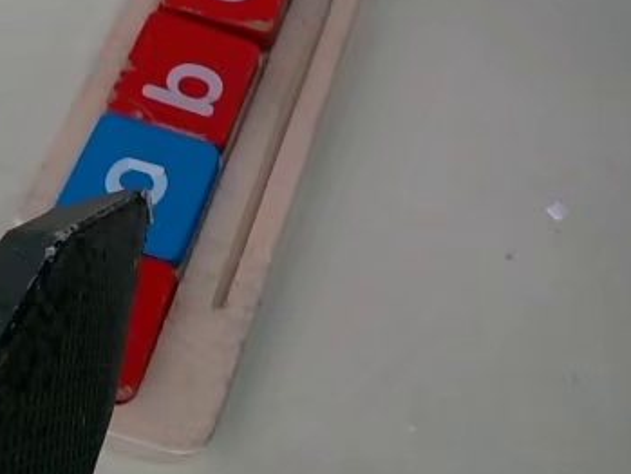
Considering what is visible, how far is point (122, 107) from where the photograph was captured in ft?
0.57

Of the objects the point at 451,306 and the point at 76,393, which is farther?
the point at 451,306

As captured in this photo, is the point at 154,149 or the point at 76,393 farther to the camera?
the point at 154,149

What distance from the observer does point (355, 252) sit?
178mm

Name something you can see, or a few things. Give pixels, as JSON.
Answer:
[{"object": "red tile", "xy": [140, 324]}]

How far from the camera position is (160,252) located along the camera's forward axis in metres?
0.17

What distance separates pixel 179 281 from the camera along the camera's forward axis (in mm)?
168

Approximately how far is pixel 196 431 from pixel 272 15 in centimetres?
10.6

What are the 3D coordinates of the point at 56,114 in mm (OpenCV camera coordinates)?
(-68, -32, 185)

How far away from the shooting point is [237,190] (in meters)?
0.18

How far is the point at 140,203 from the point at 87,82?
0.10 m

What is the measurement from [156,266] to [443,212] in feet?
0.24

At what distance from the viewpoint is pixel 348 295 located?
175 mm

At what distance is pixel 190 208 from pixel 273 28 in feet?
0.18

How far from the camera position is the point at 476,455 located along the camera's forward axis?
0.542 ft

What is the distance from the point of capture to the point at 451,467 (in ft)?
0.54

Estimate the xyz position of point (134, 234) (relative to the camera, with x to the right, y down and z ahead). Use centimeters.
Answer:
(-2.5, -0.1, 10.0)
